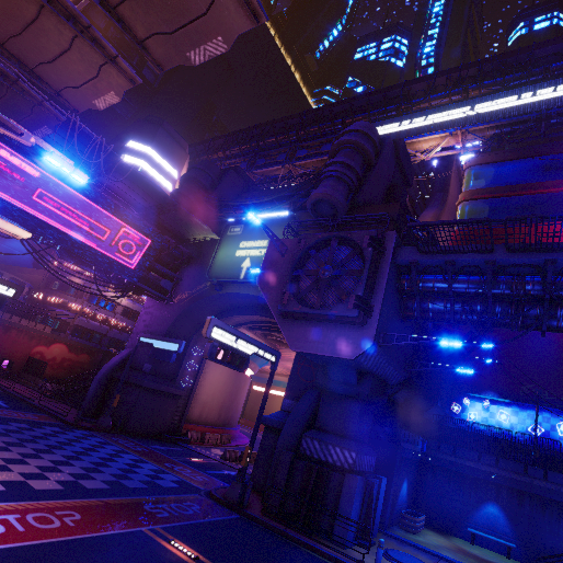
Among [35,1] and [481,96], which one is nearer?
[35,1]

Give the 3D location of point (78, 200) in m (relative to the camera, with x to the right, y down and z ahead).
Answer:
(-13.17, -5.12, 24.20)

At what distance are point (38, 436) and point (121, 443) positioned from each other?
5.11 m

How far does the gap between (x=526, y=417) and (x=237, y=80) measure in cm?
8581

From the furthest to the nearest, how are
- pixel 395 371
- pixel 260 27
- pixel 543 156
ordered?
1. pixel 260 27
2. pixel 543 156
3. pixel 395 371

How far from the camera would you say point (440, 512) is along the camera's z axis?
20714mm

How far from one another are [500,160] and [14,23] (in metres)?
41.7

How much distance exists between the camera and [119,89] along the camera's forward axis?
12.2 m

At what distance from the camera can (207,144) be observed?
222ft

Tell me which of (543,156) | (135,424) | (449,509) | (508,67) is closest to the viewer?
(449,509)

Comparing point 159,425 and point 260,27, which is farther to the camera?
point 260,27

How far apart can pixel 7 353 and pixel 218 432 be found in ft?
84.0

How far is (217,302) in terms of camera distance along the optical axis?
29808 mm

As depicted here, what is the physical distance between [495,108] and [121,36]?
71.8 m

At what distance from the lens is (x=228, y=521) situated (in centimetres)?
1339

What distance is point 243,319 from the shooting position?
3132 centimetres

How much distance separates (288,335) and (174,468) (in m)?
11.0

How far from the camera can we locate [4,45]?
12.1m

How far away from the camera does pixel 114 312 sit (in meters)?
50.9

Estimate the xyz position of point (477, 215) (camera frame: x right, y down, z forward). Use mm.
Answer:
(20752, -6902, 36544)

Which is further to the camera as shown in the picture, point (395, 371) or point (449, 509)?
point (449, 509)

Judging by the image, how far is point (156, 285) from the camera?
30.4 m

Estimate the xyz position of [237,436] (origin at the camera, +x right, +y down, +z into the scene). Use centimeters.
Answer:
(-548, 1946, 4277)
